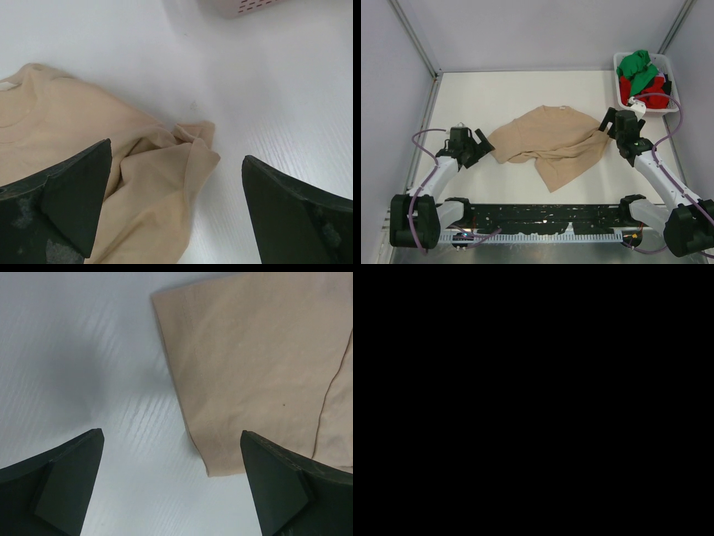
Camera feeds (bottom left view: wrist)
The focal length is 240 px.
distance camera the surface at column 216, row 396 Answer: 20.3 centimeters.
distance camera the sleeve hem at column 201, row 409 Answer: 20.1 centimeters.
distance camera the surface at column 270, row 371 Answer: 22.0 centimeters.
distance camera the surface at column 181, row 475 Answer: 21.7 centimeters.
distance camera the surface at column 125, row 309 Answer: 14.7 centimeters.
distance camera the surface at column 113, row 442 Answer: 17.5 centimeters.
